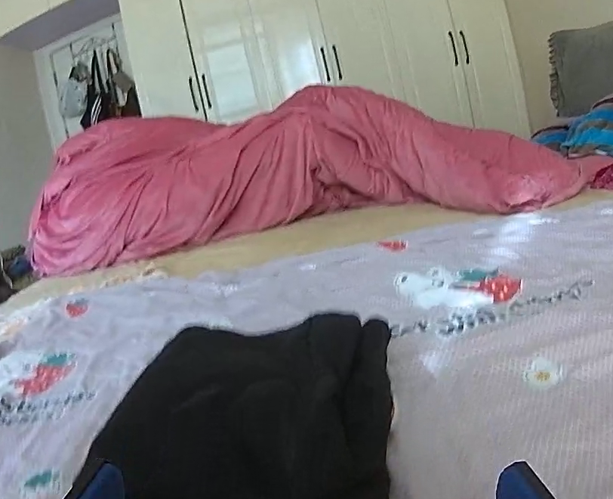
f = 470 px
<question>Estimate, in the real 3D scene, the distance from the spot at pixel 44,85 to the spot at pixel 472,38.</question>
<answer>3.2 m</answer>
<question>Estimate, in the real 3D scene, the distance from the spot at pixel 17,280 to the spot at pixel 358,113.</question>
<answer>2.0 m</answer>
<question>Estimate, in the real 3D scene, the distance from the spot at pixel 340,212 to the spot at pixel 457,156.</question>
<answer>0.4 m</answer>
